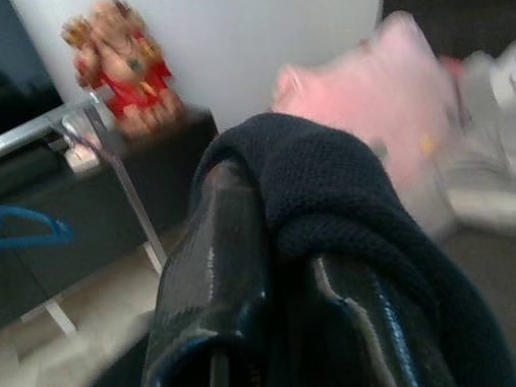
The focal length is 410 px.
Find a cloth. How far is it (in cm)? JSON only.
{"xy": [327, 191], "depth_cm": 6.3}
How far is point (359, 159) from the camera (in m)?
0.071
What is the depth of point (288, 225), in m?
0.063
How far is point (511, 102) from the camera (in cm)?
64.6
